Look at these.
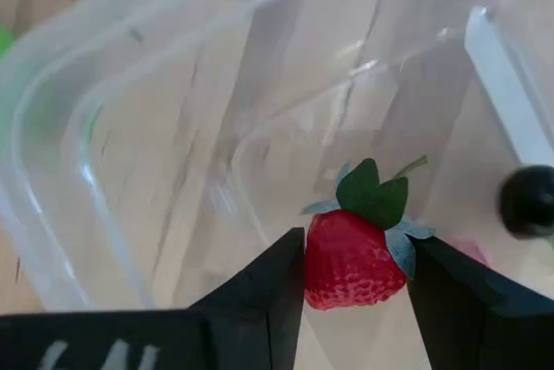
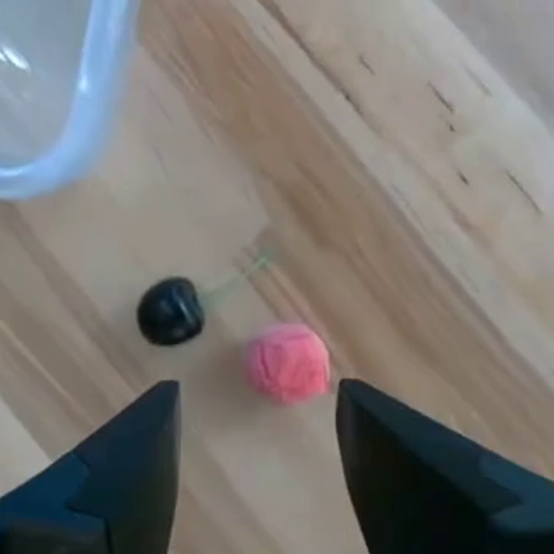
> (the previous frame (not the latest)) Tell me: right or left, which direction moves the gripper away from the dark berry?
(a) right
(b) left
(b) left
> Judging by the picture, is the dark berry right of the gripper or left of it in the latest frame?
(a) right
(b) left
(b) left
